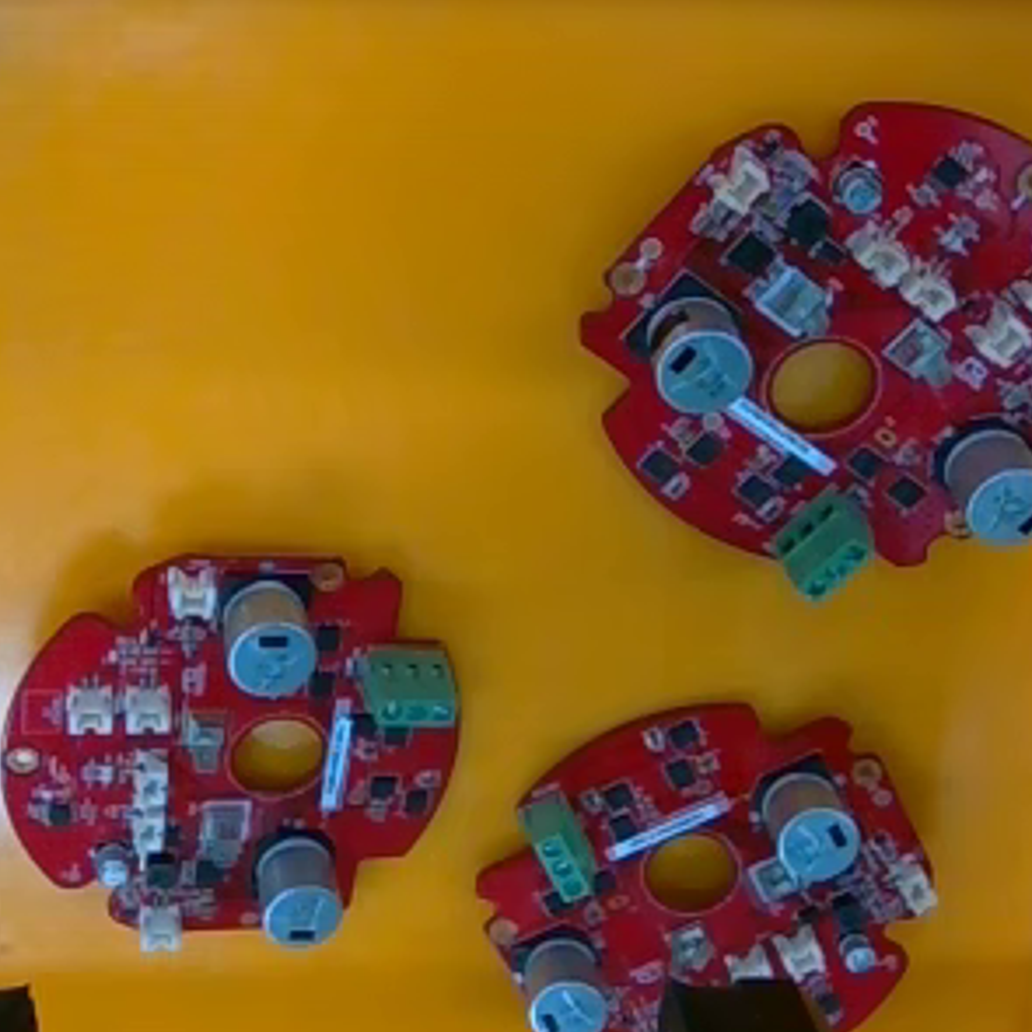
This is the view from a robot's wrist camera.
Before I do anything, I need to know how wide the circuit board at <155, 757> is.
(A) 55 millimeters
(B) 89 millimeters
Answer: (B)
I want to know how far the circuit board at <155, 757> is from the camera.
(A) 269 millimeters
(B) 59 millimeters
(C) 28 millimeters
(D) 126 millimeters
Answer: (A)
